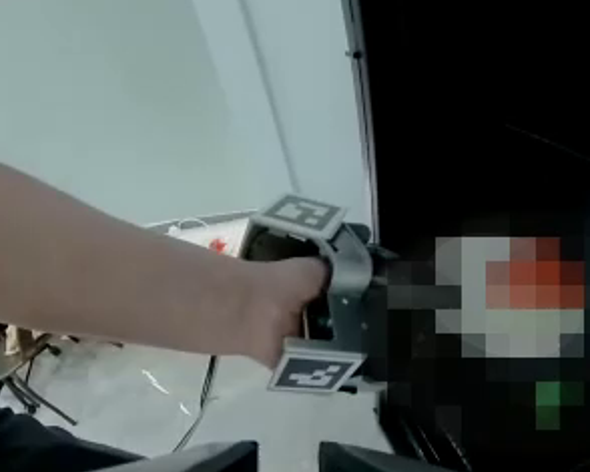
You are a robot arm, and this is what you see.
How much distance separates the camera from the point at <354, 378> (mm)? A rough figure will do. Just the number.
Answer:
188
Need to know how much deeper the point at <163, 125> is than the point at <316, 95>. In mm, please. A rough figure will do. Just the number.
Answer:
149
From this vantage point, how far off is the point at <121, 426> (mm)? A rough figure will do. Just the number.
Answer:
998
Say the depth of the point at <233, 434>. In mm, please. A rough figure will do. Just the number.
Answer:
880
how far past the point at <249, 426> is the point at <263, 372>, depth-wise
In mm, please. A rough figure will do. Just the number.
Answer:
168
If you stretched a string from the point at <233, 434> straight to the point at <163, 125>, how long would it be (mm)? A rough figure will do. Just the number.
Answer:
1006
